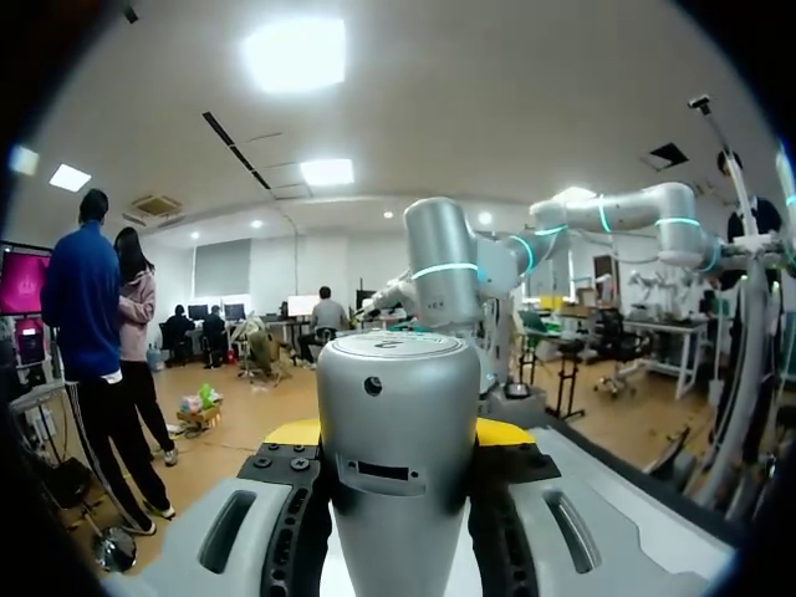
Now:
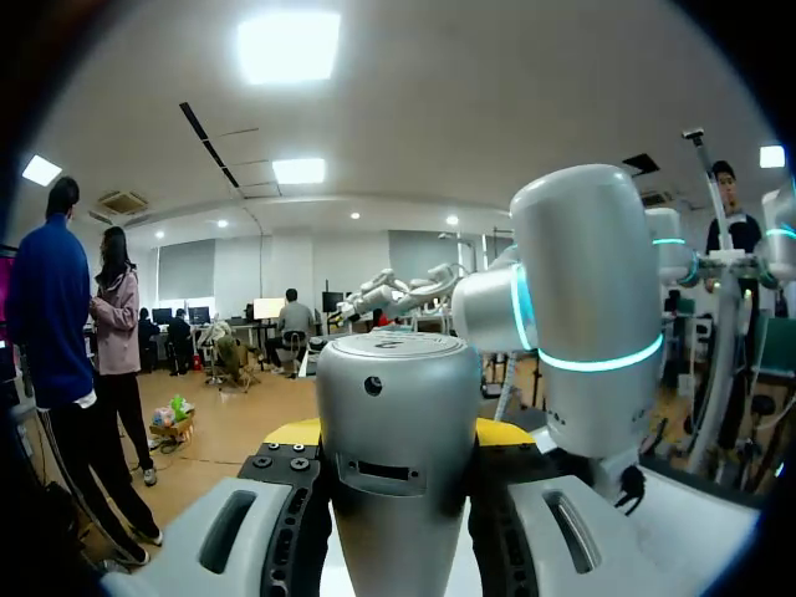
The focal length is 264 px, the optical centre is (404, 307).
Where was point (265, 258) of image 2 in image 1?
[300, 256]
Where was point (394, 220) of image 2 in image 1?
hidden
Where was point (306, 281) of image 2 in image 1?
[341, 279]
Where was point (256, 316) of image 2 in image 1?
[291, 313]
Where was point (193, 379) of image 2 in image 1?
[226, 372]
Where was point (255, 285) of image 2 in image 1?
[290, 283]
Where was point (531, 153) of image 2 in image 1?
[557, 146]
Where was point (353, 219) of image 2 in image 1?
[387, 218]
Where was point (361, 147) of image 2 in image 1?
[386, 147]
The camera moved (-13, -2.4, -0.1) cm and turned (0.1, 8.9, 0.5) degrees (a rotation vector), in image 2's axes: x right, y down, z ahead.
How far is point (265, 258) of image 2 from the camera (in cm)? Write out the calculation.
Match in image 1: (300, 256)
Lens distortion: too large to triangulate
Depth by eye: about 424.1 cm
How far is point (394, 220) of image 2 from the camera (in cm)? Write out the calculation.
Match in image 1: hidden, so can't triangulate
Depth by eye: about 460.1 cm
